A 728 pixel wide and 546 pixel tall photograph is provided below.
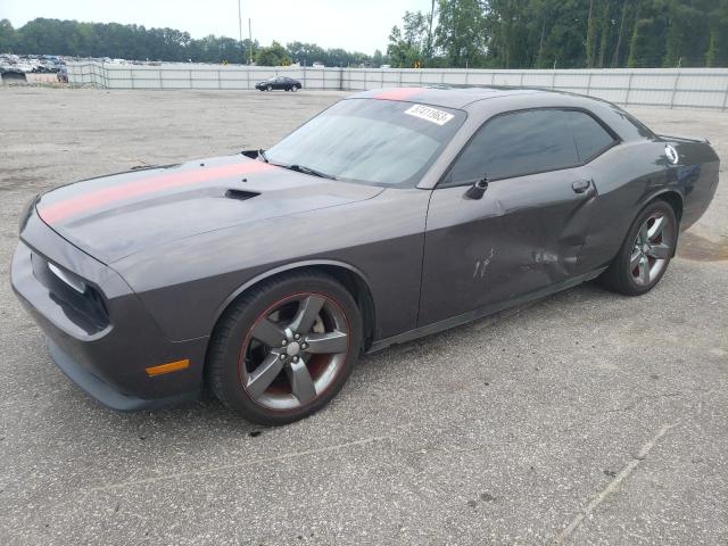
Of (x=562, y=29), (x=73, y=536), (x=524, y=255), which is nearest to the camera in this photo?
(x=73, y=536)

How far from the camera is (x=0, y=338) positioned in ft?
11.0

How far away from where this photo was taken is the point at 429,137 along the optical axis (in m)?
3.11

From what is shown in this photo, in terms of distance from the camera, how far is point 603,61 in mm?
73188

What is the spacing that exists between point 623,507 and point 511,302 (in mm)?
1413

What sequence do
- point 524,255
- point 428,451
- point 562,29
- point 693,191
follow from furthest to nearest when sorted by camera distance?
point 562,29 > point 693,191 > point 524,255 > point 428,451

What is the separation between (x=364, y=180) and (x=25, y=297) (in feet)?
5.48

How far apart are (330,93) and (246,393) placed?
4114 centimetres

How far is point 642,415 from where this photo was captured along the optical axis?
279 cm

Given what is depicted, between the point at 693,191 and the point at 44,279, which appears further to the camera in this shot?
the point at 693,191

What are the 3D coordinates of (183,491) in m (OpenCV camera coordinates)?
(-0.70, 0.85, 2.21)

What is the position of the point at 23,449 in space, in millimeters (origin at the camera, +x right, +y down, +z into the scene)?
(-1438, 747, 2414)

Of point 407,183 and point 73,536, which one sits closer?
point 73,536

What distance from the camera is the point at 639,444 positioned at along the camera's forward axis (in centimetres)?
257

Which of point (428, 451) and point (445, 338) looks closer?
point (428, 451)

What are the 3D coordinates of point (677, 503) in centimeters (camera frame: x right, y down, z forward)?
(122, 90, 222)

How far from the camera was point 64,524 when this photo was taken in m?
2.03

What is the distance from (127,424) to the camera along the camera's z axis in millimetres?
2605

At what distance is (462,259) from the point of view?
2.97 m

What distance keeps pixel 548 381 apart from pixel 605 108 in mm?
2082

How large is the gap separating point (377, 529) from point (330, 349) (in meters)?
0.85

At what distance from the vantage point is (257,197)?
2.72m

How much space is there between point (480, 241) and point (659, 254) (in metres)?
2.02
